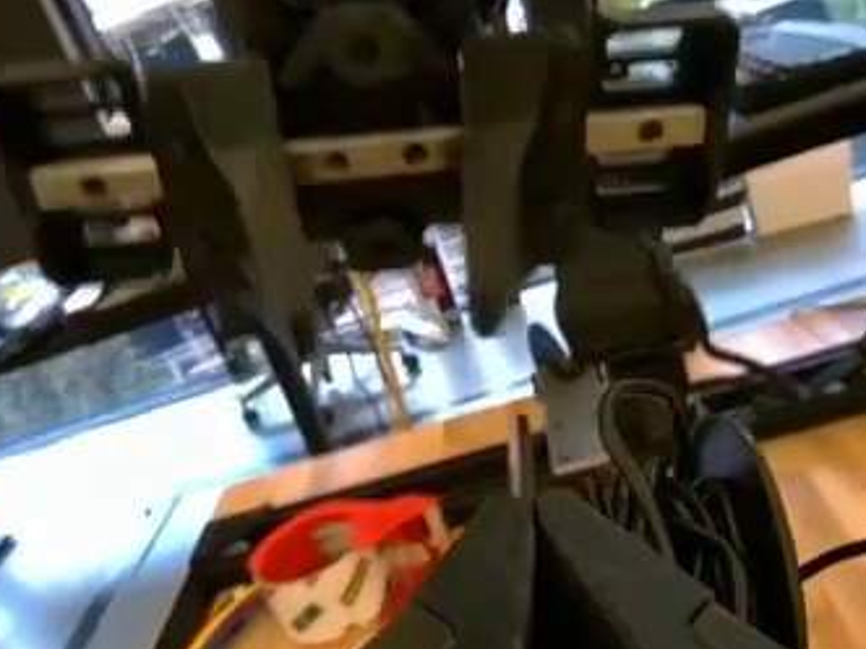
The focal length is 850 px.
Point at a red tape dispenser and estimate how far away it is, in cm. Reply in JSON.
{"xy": [337, 566], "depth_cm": 54.1}
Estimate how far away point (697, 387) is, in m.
0.643
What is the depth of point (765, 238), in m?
3.075
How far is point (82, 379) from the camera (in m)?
3.505
